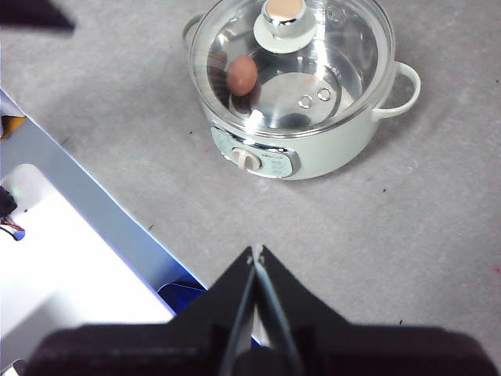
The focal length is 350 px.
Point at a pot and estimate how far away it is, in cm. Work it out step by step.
Pixel: (314, 148)
Edge pixels: (196, 90), (420, 90)
Size in the image = 420 − 196 = 224 px
True size ≈ 25.0 cm
Depth = focal length × true size / size in the image = 350 × 25.0 / 224 = 39.1 cm
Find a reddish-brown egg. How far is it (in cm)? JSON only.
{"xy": [243, 73], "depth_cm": 46.8}
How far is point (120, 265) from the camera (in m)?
0.474
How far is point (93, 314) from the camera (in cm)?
45.3
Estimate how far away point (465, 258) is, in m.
0.432
